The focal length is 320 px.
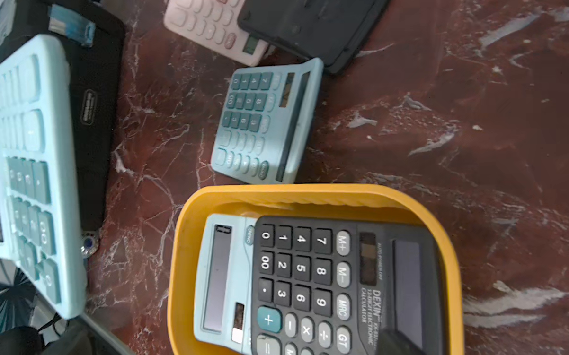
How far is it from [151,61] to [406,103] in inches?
16.82

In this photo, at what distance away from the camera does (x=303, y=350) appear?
259mm

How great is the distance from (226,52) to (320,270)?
10.12 inches

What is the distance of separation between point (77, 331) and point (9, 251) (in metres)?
0.17

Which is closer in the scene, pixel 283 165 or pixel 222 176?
pixel 283 165

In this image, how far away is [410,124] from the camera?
281 mm

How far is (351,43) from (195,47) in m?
0.25

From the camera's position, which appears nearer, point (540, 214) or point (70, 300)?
point (70, 300)

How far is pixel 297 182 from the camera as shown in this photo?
1.083 ft

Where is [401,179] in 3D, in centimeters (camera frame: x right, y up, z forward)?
(9.1, -0.1, 27.8)

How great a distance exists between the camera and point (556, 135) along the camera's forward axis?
0.23 metres

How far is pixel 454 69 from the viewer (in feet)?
0.88

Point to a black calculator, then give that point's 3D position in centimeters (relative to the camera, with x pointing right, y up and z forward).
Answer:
(315, 299), at (2.1, -8.9, 26.0)

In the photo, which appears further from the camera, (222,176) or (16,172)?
(222,176)

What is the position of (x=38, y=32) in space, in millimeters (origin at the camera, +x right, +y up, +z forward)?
(-396, 219, 446)

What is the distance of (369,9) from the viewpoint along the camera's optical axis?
29.7cm

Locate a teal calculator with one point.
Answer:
[263,122]

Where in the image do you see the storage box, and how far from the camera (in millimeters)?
(182, 280), 320 millimeters

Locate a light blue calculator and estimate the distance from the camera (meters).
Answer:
[221,274], 0.317 meters

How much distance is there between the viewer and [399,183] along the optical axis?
0.28 metres

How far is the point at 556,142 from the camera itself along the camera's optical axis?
0.766 ft
